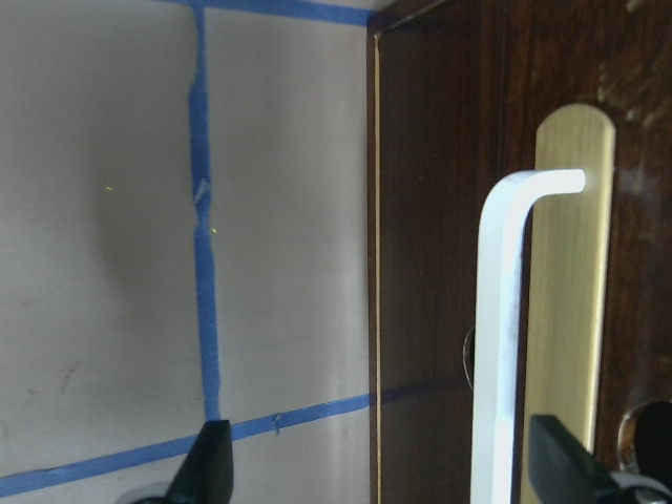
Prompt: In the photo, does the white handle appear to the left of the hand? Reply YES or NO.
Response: NO

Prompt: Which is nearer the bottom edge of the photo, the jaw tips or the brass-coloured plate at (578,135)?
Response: the jaw tips

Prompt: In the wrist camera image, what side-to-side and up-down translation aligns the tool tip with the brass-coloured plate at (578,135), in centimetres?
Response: right by 7.0 centimeters and up by 9.7 centimeters

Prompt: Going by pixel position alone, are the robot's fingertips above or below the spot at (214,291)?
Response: below

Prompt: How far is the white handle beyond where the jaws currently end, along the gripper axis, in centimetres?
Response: 0.7 centimeters

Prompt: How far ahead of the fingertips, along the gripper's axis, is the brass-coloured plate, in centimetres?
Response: 2.0 centimeters

